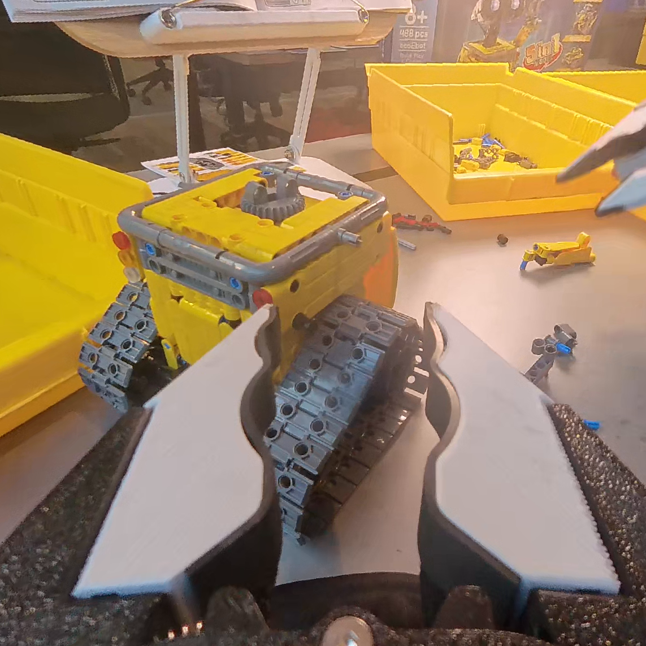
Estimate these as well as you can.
Operator: Check whether the distance from the camera to the point at 7,39 is below 300 cm. True or false?
Robot: True.
Operator: If you stretched a string from the point at 632,508 straight to the point at 93,111, how long would it be?
Robot: 229.5 cm.
Operator: Could you estimate how far the point at 632,508 is from the camera?
Robot: 6.6 cm.
